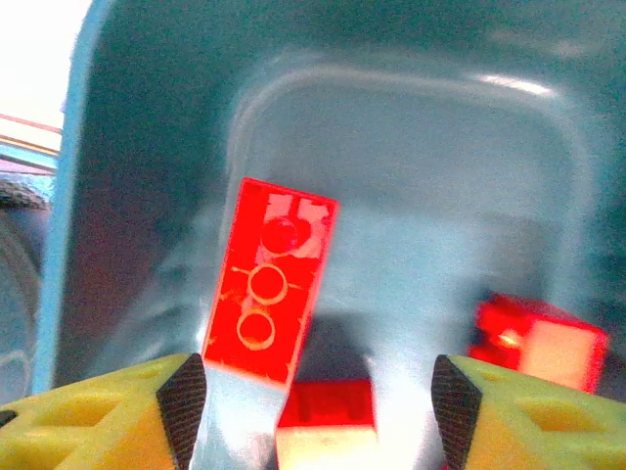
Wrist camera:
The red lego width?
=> about 3.2 cm
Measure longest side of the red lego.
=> about 6.3 cm
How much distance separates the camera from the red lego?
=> about 12.4 cm
